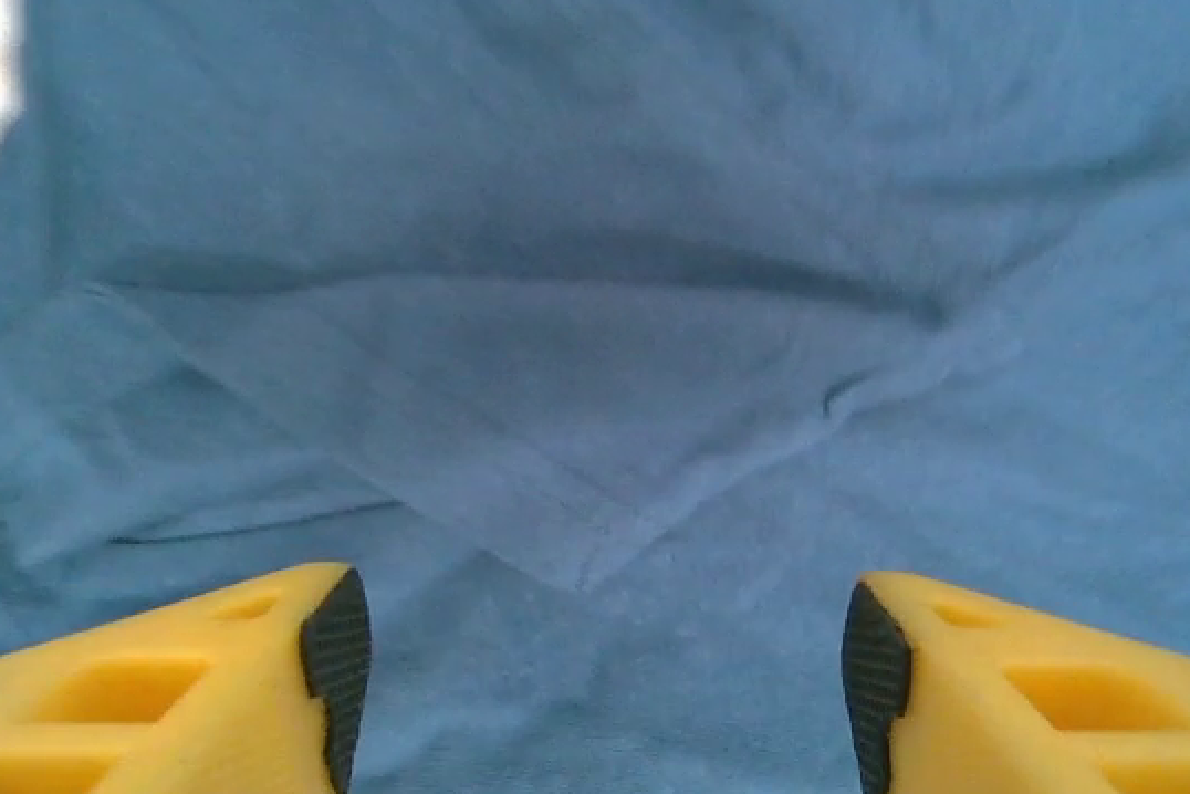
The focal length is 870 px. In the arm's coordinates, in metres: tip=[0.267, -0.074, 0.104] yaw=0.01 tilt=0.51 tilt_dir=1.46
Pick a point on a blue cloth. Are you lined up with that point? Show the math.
Blue cloth: at (571, 489)
Where the gripper would land: (575, 481)
Offset right in the picture ≈ -0.001 m
Offset up in the picture ≈ -0.002 m
Picture right, in the arm's axes = (cos(yaw), sin(yaw)) = (cos(0.01), sin(0.01)) = (1.000, 0.010)
Picture up, in the arm's axes = (-sin(yaw), cos(yaw)) = (-0.010, 1.000)
Move = offset right * picture right + offset up * picture up = -0.001 * (1.000, 0.010) + (-0.002) * (-0.010, 1.000) = (-0.001, -0.002) m
New position = tip + move = (0.267, -0.074) + (-0.001, -0.002) = (0.266, -0.076) m
Distance to move = sqrt((-0.001)^2 + (-0.002)^2) = 0.002 m
Lined up (within 0.02 m)? 0.002 < 0.02, so yes
